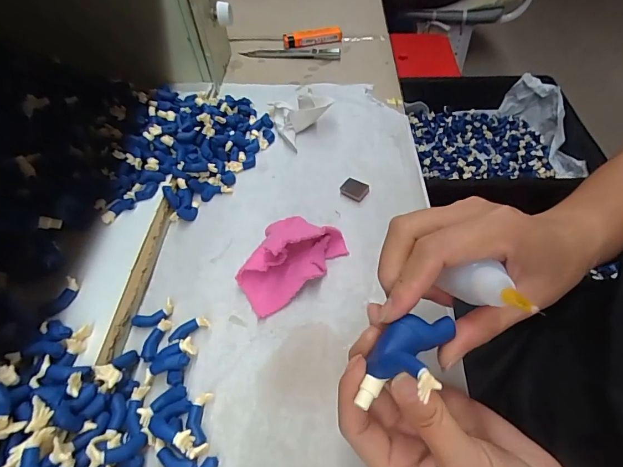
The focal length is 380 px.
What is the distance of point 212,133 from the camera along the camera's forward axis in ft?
1.19

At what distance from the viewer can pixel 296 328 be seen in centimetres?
26.6

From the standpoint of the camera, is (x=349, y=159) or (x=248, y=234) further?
(x=349, y=159)

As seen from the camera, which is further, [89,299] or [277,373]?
[89,299]

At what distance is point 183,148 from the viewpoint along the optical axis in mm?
356

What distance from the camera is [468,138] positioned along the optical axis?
740mm

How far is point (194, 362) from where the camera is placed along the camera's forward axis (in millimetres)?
256

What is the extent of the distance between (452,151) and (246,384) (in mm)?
621

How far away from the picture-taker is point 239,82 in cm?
47.9

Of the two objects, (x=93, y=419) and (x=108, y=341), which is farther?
(x=108, y=341)

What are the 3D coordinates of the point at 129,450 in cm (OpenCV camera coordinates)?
(-10.0, 12.1, 21.2)

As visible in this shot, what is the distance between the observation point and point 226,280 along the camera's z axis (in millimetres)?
296

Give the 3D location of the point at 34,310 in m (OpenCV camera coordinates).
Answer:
(-0.182, 0.051, 0.257)

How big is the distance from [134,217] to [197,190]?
5.9 centimetres

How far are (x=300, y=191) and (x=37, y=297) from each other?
21.4cm

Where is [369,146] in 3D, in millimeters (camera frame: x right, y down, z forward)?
(61, -90, 389)

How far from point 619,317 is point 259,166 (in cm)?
30.4

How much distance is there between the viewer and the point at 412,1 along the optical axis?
1059mm

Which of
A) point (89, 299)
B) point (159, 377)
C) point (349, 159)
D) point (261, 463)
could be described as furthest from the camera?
point (349, 159)

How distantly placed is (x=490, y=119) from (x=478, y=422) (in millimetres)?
711

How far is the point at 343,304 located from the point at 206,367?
10.3 cm

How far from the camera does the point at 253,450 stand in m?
0.22

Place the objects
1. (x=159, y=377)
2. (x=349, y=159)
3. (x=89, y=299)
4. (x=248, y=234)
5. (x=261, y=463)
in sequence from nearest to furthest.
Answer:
(x=261, y=463), (x=159, y=377), (x=89, y=299), (x=248, y=234), (x=349, y=159)
